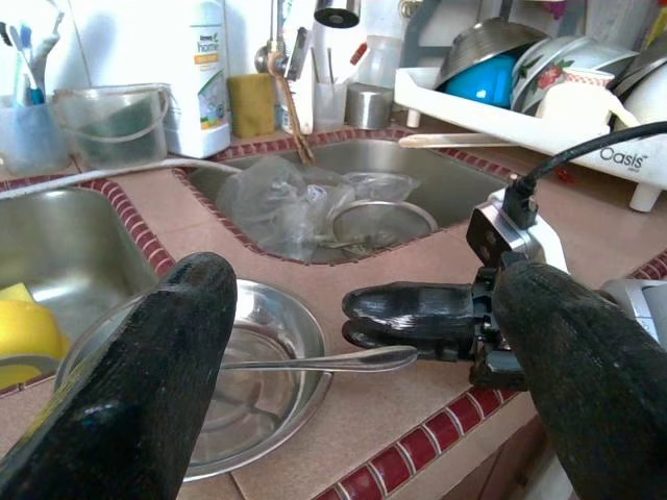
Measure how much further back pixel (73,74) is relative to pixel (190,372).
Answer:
roughly 45.3 centimeters
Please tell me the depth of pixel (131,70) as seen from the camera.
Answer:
roughly 56.0 centimeters
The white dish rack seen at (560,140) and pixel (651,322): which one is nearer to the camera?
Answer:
pixel (651,322)
